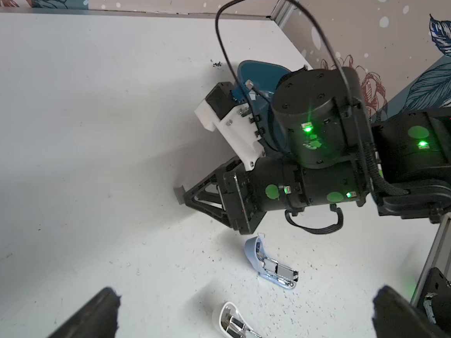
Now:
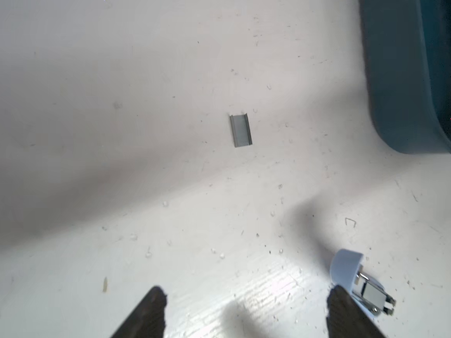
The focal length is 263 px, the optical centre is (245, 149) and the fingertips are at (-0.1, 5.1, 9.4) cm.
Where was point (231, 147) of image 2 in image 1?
[177, 205]
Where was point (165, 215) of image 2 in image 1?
[145, 249]
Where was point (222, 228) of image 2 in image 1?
[180, 251]
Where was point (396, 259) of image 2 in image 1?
[298, 252]
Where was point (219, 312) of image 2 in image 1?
[188, 302]
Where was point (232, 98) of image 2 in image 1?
[173, 179]
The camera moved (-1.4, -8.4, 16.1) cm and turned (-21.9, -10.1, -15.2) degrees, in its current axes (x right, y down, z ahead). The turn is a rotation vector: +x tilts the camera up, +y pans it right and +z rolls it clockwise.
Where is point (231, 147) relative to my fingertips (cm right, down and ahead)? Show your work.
Match in image 1: (177, 205)
Lens distortion: small, but non-square pixels can throw off triangulation
Estimated depth ~ 20.4 cm
Right of the camera = (x - centre x) * depth / focal length = (231 - 245) * 20.4 / 263 = -1.1 cm
Down from the camera = (y - centre y) * depth / focal length = (147 - 149) * 20.4 / 263 = -0.2 cm
From the fingertips = (right, down, depth) - fingertips = (-1.1, -0.2, 20.4) - (-0.1, 5.1, 9.4) = (-1.0, -5.3, 11.0) cm
Is that point where the fingertips would close? no
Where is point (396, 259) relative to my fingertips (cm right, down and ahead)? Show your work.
Match in image 1: (298, 252)
Lens distortion: small
Corrected for the turn = (298, 252) rotated by (21.9, 10.1, 15.2) degrees = (327, 165)
Shift in y = 165 - 259 = -94 px
Pixels from centre = 165 - 149 = 16 px
Depth = (focal length * move down - pixels from centre * move ahead) / shift = (263 * (-8.4) - 16 * 16.1) / (-94) = (-2209.2 - 257.6) / (-94) = -2466.8 / (-94) = 26.2 cm
Right of the camera ~ 15.1 cm
Down from the camera ~ 10.4 cm
From the fingertips = (right, down, depth) - fingertips = (15.1, 10.4, 26.2) - (-0.1, 5.1, 9.4) = (15.2, 5.3, 16.8) cm
Is that point where the fingertips would close? no
